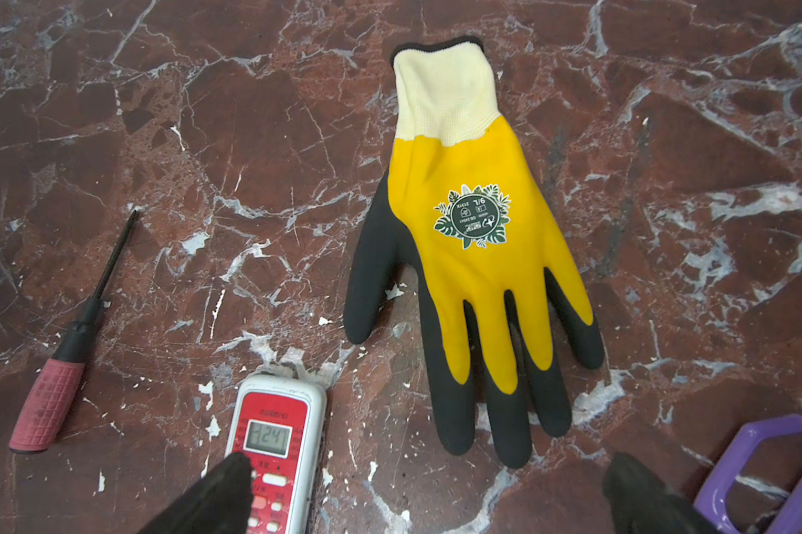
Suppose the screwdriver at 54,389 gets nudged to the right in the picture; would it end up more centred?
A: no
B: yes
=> B
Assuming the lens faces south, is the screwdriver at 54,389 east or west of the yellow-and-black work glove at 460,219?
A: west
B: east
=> B
